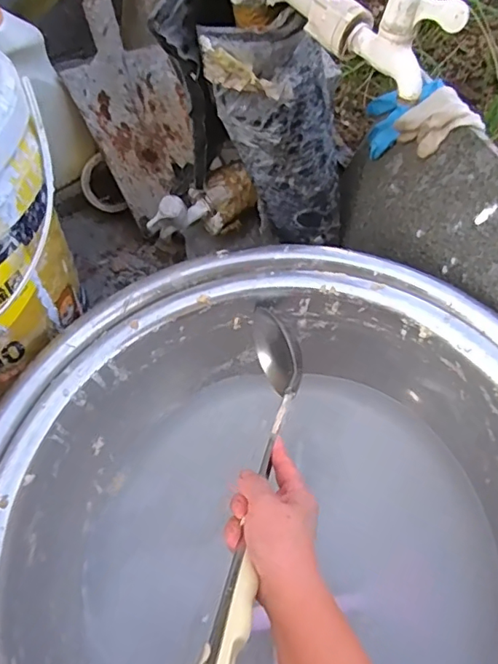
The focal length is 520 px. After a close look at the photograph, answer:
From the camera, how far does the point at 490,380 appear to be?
1.745 ft

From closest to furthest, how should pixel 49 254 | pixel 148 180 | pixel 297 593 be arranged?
pixel 297 593
pixel 49 254
pixel 148 180

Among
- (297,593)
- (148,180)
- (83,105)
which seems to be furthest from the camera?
(148,180)

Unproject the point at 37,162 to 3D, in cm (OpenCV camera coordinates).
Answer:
(-18.9, -15.2, 46.8)

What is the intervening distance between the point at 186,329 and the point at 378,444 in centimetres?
26.8

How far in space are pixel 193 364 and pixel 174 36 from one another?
358mm

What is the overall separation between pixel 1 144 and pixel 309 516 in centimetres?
38.3

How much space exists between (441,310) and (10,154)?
1.468 ft

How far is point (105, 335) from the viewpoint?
56.3cm

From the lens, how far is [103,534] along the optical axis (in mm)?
606

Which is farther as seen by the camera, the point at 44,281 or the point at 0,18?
the point at 0,18

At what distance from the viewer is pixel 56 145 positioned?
2.550 ft

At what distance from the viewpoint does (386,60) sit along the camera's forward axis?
1.284ft

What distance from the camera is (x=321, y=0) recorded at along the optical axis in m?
0.404

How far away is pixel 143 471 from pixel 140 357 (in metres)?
0.153

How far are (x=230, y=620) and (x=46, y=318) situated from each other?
36.8 cm

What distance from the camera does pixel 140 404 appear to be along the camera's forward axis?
0.624m

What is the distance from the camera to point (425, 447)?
0.605 metres

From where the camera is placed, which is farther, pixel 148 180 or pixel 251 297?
pixel 148 180

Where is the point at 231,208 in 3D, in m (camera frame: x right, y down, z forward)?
(-0.022, -0.164, 0.683)

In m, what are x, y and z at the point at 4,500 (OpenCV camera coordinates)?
(-0.225, 0.154, 0.488)

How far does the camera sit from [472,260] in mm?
587
